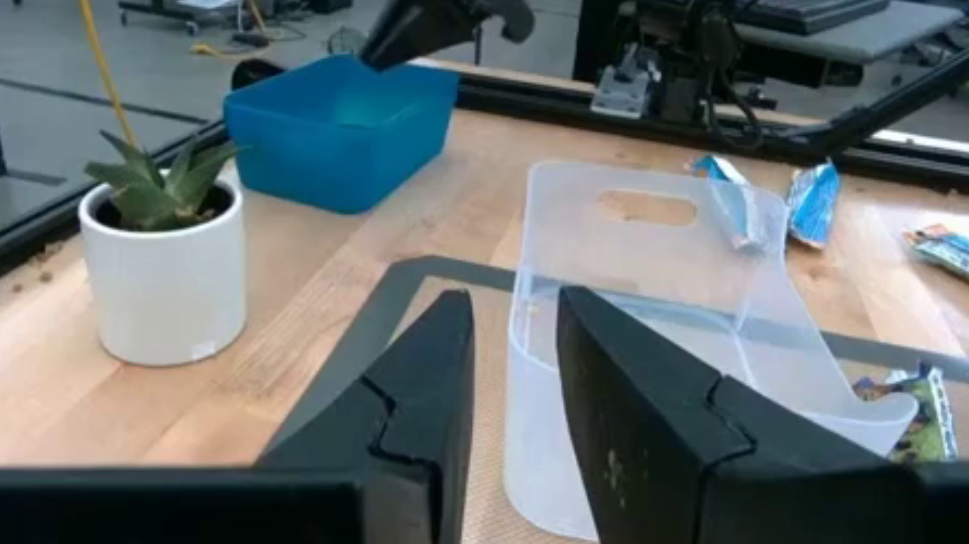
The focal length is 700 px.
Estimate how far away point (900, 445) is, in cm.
29.8
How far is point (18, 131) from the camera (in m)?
2.42
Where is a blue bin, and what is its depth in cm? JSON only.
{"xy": [337, 126], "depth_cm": 49.5}
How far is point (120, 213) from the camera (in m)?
0.35
